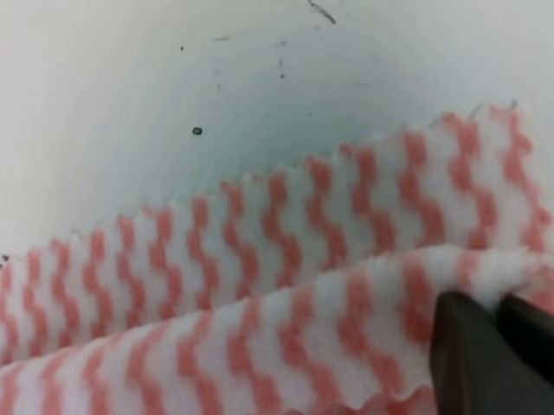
> How far does the point at column 54, row 180 lie from the point of view of this shot? Round it.
21 cm.
> depth check: the point at column 196, row 169 vs the point at column 51, row 81, which is farther
The point at column 51, row 81.
> Give the depth of the point at column 158, row 125 relative to the camera. Round it.
20 cm.
> What's the distance to the point at column 167, row 57 from the camera position? Round it.
20 cm.
> Camera-to-point at column 209, row 284 range? Round it.
17 cm.
> Based on this photo, what's the distance between the point at column 51, row 81 and the point at column 196, row 169? Round it.
8 cm.
> Depth of the point at column 263, row 137 from the viewer? Round it.
18 cm.
